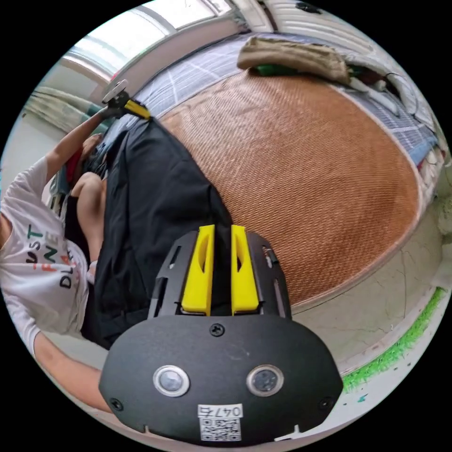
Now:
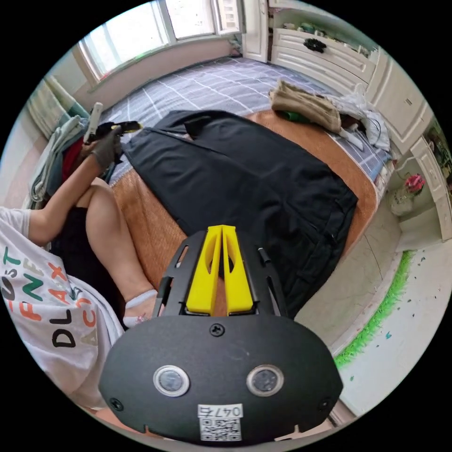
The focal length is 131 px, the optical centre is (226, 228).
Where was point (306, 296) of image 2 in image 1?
hidden
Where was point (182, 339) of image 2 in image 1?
on the gripper
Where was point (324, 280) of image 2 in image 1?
hidden
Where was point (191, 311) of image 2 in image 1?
on the gripper
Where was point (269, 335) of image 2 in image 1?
on the gripper
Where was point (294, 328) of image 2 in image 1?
on the gripper
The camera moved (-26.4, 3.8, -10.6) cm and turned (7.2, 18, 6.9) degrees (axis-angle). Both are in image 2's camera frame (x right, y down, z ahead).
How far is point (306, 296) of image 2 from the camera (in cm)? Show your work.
Same point in image 1: hidden, so can't triangulate
Depth ≈ 26.2 cm
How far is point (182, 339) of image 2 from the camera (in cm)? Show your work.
Same point in image 1: it moves with the camera, so can't triangulate
Depth ≈ 3.9 cm
